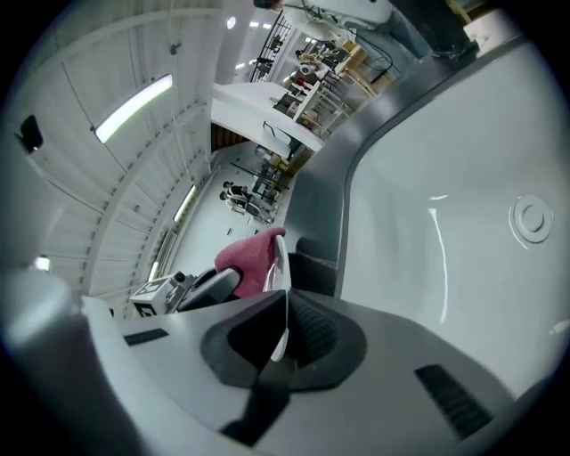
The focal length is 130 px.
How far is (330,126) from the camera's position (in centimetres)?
226.2

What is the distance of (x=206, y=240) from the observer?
14.396 feet

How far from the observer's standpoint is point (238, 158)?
495.3cm

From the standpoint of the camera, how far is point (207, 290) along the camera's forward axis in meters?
0.146

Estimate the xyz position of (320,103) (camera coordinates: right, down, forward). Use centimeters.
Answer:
(55.4, -200.9, 174.0)

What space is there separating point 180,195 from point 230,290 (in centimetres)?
434.4

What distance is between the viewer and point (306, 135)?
93.62 inches

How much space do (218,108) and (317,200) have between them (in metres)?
4.161

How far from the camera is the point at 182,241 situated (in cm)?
402.0

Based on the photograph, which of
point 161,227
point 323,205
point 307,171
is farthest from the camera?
point 161,227

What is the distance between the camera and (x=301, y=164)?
127.92 inches

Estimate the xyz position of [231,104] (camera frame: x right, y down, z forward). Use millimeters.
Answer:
(-1126, -2445, 2065)

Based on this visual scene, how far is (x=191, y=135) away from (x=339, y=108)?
337.3 centimetres

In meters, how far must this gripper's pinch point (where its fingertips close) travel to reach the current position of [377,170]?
0.172

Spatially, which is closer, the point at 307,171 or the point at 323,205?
the point at 323,205

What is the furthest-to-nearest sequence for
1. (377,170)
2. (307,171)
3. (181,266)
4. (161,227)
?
(181,266), (161,227), (307,171), (377,170)

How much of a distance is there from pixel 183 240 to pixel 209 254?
1.075 m

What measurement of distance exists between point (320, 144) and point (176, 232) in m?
5.054

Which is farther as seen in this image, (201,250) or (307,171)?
(201,250)

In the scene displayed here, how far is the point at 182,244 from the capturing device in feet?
13.157

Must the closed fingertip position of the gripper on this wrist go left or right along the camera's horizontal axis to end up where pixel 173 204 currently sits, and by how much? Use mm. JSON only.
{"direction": "left", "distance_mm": 3091}

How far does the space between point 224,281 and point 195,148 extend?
14.723 ft

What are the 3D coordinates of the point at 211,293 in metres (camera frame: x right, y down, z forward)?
(-0.095, 0.087, 0.146)

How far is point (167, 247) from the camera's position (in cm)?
339.8

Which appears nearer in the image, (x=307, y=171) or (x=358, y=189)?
(x=358, y=189)

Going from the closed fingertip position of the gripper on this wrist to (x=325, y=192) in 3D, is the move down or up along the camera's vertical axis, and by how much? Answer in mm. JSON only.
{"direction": "up", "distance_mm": 103}

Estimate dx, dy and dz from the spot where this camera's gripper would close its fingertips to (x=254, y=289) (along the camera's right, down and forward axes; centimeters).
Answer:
(-3.7, 3.3, 6.2)
